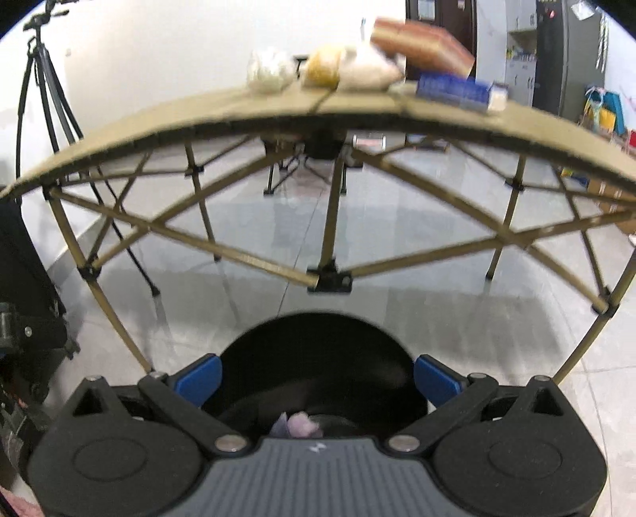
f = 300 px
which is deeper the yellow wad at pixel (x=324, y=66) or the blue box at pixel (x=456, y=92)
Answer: yellow wad
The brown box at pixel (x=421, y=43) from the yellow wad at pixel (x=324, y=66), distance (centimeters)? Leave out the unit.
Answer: 12.4
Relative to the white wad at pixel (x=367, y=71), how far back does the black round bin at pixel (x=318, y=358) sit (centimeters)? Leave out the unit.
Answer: 17.0
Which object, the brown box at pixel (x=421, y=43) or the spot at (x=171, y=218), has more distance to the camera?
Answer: spot at (x=171, y=218)
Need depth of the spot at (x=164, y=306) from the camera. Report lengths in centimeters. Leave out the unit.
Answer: 74.0
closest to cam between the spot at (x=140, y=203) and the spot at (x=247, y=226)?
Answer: spot at (x=247, y=226)
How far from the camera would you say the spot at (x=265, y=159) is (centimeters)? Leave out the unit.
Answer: 24.1
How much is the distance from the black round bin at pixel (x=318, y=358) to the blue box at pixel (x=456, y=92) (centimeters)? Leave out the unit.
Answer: 34.2
